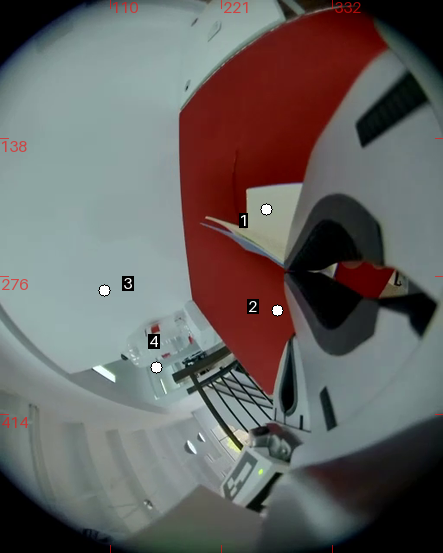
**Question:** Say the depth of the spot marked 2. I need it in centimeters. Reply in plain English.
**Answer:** From the lens, the spot marked 2 is about 31.4cm away.

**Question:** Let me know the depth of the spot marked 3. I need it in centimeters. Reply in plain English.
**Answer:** Seen from the camera, the spot marked 3 lies at a depth of 60.5cm.

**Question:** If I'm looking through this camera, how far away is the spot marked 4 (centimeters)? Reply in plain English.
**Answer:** The camera is separated from the spot marked 4 by 383.1cm.

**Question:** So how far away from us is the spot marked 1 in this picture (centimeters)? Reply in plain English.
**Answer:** In camera coordinates, the spot marked 1 has a depth of 24.7cm.

